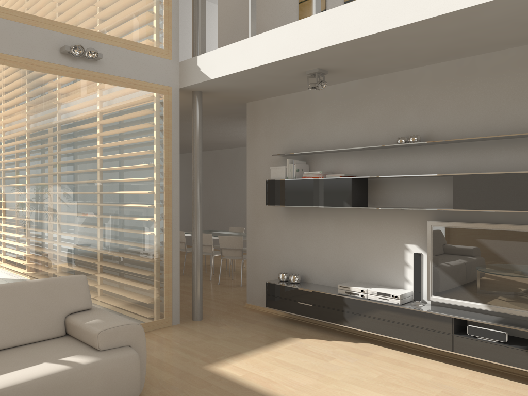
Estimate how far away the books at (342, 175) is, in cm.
480.4
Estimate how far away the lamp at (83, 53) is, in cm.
434.0
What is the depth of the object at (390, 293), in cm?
442.6
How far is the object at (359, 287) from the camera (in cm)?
467.6
